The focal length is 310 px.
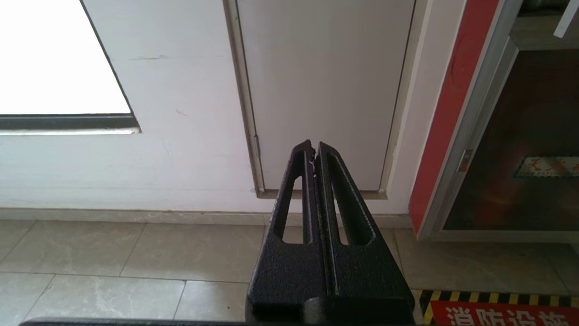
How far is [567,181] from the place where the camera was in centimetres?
94.5

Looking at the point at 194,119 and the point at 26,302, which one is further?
the point at 26,302

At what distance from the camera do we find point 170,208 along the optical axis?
145.3 cm

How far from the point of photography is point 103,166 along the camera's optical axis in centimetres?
130.2

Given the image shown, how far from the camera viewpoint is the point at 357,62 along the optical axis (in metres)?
0.970

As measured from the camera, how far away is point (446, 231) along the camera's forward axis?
113.1cm

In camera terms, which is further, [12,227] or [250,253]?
[12,227]

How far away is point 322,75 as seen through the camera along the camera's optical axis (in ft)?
3.298

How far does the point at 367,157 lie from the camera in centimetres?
121.3

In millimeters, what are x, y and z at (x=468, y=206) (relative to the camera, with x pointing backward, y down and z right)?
(-1052, 150, 614)

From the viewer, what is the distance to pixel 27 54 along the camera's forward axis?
3.548ft

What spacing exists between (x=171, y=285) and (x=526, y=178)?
1348 millimetres

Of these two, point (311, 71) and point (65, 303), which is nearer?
point (311, 71)

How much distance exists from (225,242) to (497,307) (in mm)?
1108

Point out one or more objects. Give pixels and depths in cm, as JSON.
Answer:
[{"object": "yellow-black warning marking", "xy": [504, 306], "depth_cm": 112.7}]

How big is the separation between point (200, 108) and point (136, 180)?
0.528m

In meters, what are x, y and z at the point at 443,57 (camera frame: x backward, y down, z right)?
(-0.908, -0.311, 0.454)

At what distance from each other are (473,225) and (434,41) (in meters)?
0.669
